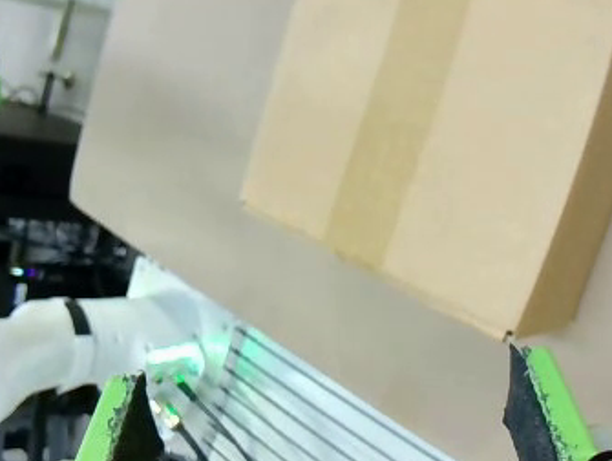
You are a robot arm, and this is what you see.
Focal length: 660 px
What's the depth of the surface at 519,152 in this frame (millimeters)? 368 millimeters.
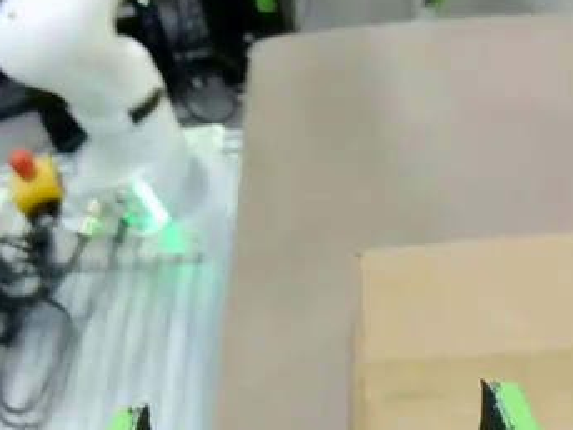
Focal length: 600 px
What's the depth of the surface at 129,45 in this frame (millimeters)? 664 millimeters.
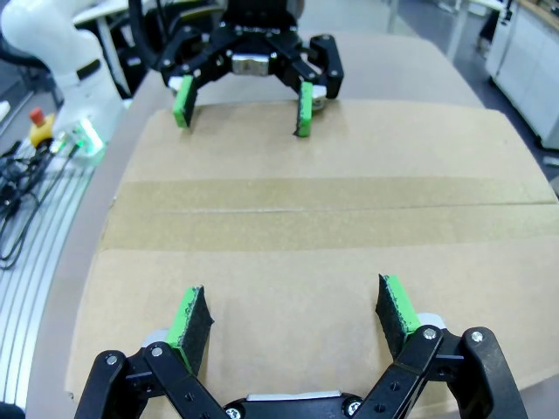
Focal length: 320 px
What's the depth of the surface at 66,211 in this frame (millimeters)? 519 millimeters.
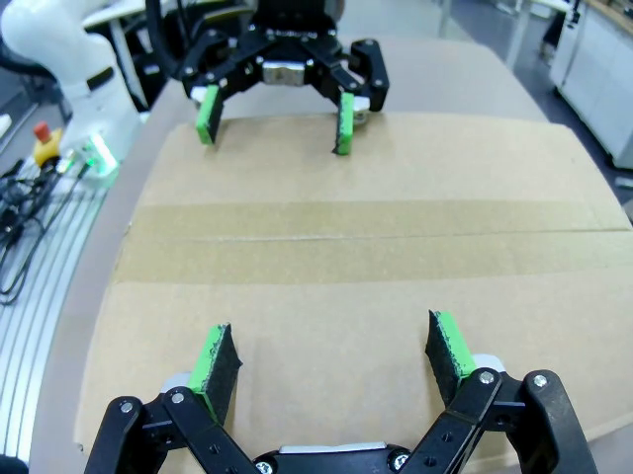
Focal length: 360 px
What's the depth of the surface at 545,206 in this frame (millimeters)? 200 millimeters.
